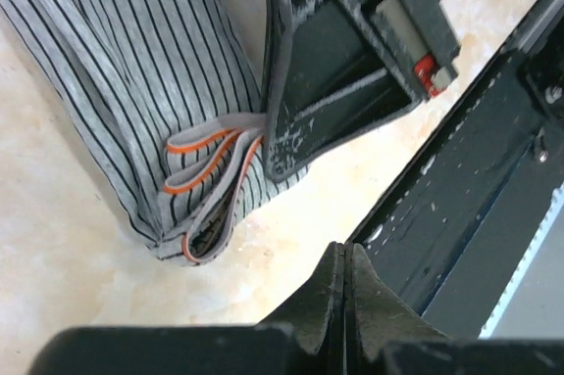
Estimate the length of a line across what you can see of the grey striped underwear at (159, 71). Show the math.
Actual size ≈ 8.7 cm
Endpoints: (74, 124), (231, 28)
Size in the image = sqrt((231 - 74)^2 + (124 - 28)^2) = 184 px
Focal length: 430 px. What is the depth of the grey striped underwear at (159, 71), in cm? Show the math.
Distance from the camera = focal length * actual size / size in the image = 430 * 8.7 / 184 = 20.3 cm
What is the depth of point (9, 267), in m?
0.165
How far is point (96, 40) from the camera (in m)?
0.184
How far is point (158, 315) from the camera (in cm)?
19.5
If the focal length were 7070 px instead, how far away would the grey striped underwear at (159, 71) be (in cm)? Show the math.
Distance from the camera = focal length * actual size / size in the image = 7070 * 8.7 / 184 = 334.3 cm
